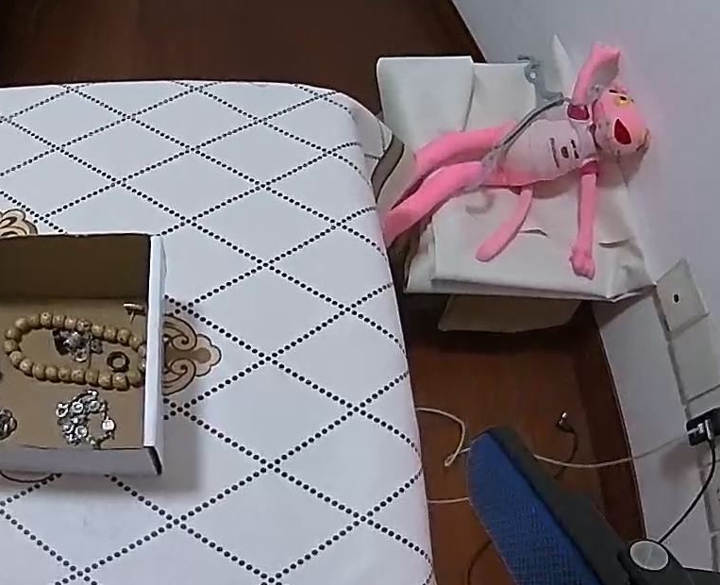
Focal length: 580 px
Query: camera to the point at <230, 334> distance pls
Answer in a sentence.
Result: Seen from the camera, the point at <230, 334> lies at a depth of 355 mm.
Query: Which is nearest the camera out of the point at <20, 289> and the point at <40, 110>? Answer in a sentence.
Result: For the point at <20, 289> versus the point at <40, 110>, closer to the camera is the point at <20, 289>.
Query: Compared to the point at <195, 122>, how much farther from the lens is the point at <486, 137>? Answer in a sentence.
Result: The additional distance from the camera to the point at <486, 137>, beyond the point at <195, 122>, is 384 mm.
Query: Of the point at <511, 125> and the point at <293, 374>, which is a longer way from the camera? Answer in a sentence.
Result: Ranking the point at <511, 125> and the point at <293, 374> by depth, the farther comes out as the point at <511, 125>.
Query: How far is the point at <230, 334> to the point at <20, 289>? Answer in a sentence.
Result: The Euclidean distance from the point at <230, 334> to the point at <20, 289> measures 136 mm.
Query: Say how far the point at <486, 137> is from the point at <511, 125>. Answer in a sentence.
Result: The straight-line distance between the point at <486, 137> and the point at <511, 125> is 49 mm.
